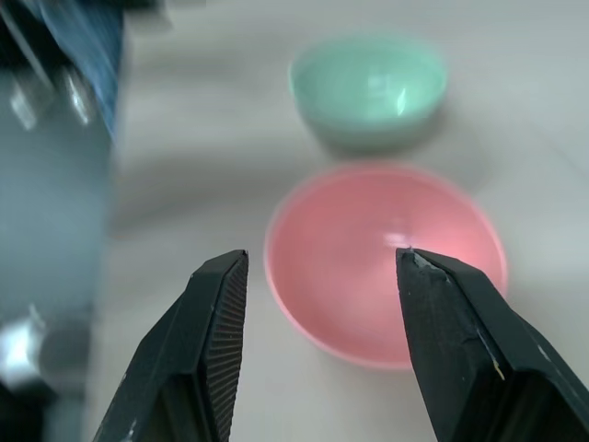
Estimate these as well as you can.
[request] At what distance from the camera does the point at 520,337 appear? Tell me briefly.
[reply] Close to 6.0 centimetres.
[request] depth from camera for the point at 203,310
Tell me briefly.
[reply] 6.7 centimetres from the camera.
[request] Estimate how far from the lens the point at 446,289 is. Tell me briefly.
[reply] Estimated at 7.2 centimetres.
